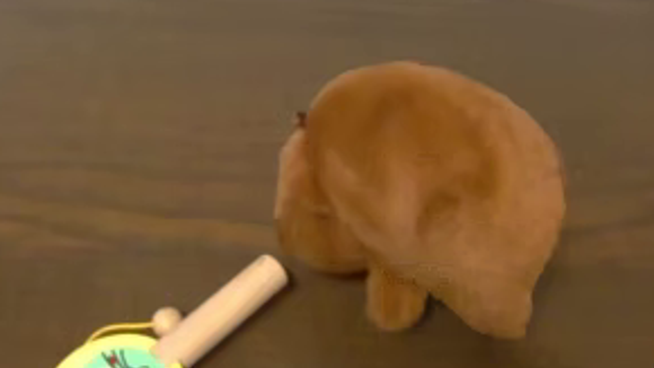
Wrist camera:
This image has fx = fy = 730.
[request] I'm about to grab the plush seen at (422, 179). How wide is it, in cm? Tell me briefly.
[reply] Edge to edge, the plush seen at (422, 179) spans 10.6cm.
